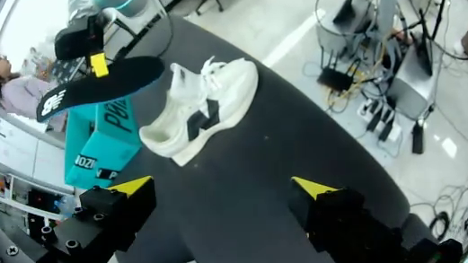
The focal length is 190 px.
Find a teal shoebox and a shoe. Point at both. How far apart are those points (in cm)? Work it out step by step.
Teal shoebox: at (101, 135), depth: about 41.7 cm
Shoe: at (207, 102), depth: about 36.8 cm
Offset in the image plane: about 29.6 cm
Depth offset = 41.7 - 36.8 = 4.9 cm
Total distance = sqrt(offset in the image plane^2 + depth offset^2) = sqrt(29.6^2 + 4.9^2) = 30.0 cm
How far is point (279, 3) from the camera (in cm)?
167.7
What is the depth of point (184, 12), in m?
2.588
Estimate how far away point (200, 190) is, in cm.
37.2
